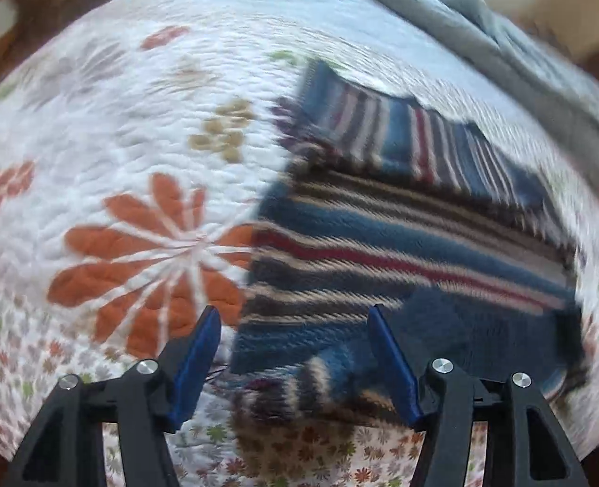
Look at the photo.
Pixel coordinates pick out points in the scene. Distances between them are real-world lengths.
- How far is the point at <190, 230> away from the point at <201, 55>? Tell me briefly.
- roughly 10.5in
- Is it the case that the grey duvet @ <506, 50> lies farther from the camera than the point at <57, 334>?
- Yes.
- What's the distance from my viewpoint to the point at <454, 186>? Answer in a sentence.
- Its depth is about 11.0in.
- Estimate the real-world distance between the grey duvet @ <506, 50> and the point at <430, 60>. Tell me briefly.
- Estimated: 13.8in.
- Farther one, the point at <406, 37> or the point at <190, 230>? Answer in a sentence.
- The point at <406, 37> is the farther one.
